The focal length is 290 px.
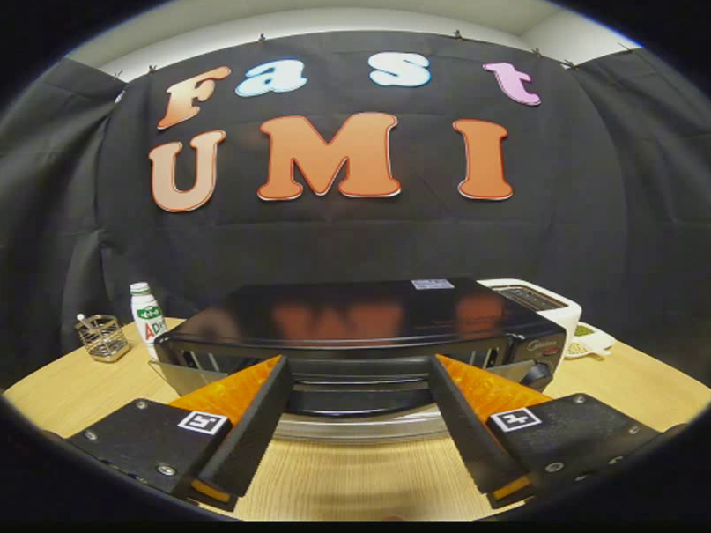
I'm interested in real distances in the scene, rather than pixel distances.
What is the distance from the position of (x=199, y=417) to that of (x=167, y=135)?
3.083 feet

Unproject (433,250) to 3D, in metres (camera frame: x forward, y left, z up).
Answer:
(0.722, -0.199, 0.047)

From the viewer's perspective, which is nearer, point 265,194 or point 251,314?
point 251,314

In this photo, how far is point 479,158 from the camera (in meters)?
0.657

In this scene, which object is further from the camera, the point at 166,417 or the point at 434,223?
the point at 434,223

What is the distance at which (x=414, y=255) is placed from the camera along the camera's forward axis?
72.6 centimetres

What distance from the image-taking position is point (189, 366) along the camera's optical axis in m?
0.210

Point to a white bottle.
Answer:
[146, 315]

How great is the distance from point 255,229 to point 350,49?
65.1cm

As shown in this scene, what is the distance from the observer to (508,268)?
732mm

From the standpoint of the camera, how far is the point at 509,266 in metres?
0.731

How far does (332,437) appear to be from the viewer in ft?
0.801

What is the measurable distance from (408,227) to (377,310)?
1.512 ft

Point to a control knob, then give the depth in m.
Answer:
(538, 373), 0.192 m

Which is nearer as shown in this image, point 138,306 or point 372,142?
point 138,306

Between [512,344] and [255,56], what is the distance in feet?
3.207

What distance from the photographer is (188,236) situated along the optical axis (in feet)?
2.407

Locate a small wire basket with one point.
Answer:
[101,337]

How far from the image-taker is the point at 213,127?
0.652 m

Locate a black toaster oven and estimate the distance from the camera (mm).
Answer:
(362, 318), 269 mm

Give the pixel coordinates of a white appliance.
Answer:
(538, 298)

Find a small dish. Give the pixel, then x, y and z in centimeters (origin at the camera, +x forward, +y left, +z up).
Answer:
(587, 343), at (41.8, -46.1, -17.8)

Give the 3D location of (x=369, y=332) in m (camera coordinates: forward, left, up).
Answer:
(0.234, -0.012, -0.063)
